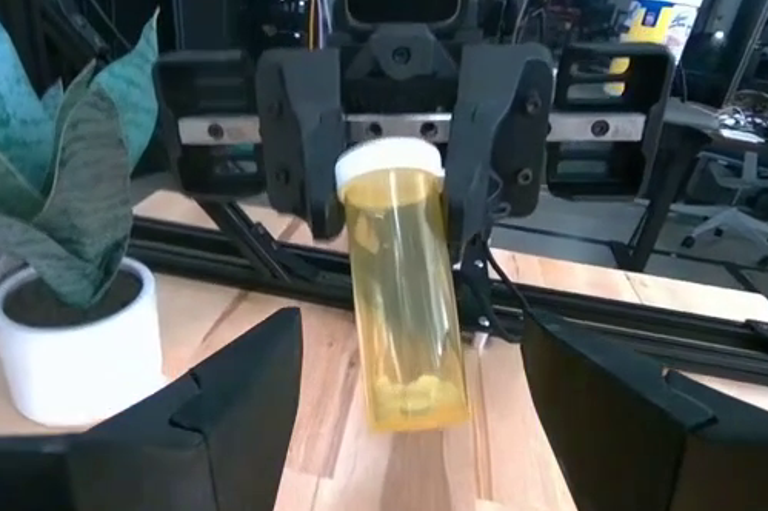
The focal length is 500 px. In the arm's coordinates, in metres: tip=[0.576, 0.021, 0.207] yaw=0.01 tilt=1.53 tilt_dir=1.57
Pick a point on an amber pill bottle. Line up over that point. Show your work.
Amber pill bottle: at (402, 293)
Spot straight below the gripper: (421, 324)
Error right in the picture: about -0.005 m
Error up in the picture: about 0.005 m
Picture right, in the arm's axes = (cos(yaw), sin(yaw)) = (cos(0.01), sin(0.01)) = (1.000, 0.010)
Picture up, in the arm's axes = (-sin(yaw), cos(yaw)) = (-0.010, 1.000)
Move = error right * picture right + error up * picture up = -0.005 * (1.000, 0.010) + 0.005 * (-0.010, 1.000) = (-0.005, 0.005) m
Goal = tip + move = (0.576, 0.021) + (-0.005, 0.005) = (0.571, 0.026) m
Distance to move = sqrt((-0.005)^2 + 0.005^2) = 0.007 m
Lined up already (within 0.02 m)? 0.007 < 0.02, so yes
